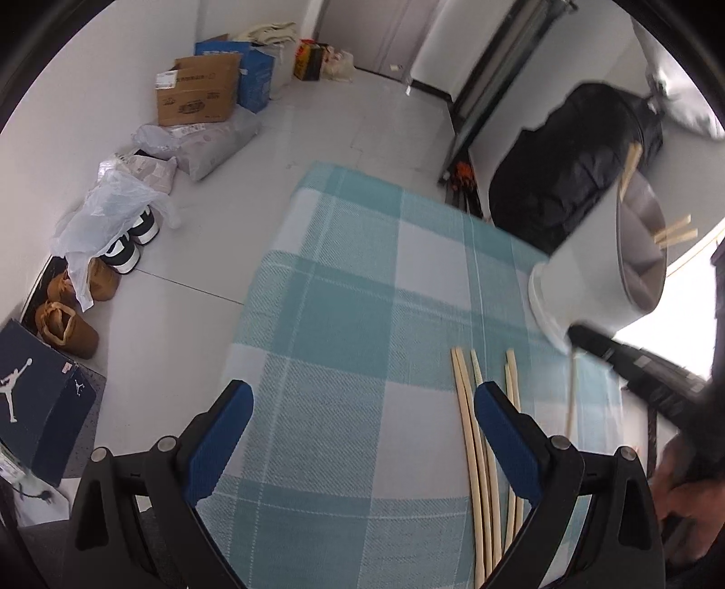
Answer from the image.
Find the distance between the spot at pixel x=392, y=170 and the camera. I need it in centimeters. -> 97.4 centimeters from the camera.
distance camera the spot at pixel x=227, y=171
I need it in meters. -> Its depth is about 0.748 meters.
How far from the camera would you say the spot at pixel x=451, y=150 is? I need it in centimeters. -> Estimated at 116.1 centimeters.
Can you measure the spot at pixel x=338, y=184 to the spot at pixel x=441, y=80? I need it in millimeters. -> About 2287 millimeters.
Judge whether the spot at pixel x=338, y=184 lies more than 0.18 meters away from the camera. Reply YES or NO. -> YES
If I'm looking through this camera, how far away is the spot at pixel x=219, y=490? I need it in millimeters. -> Looks like 109 millimeters.
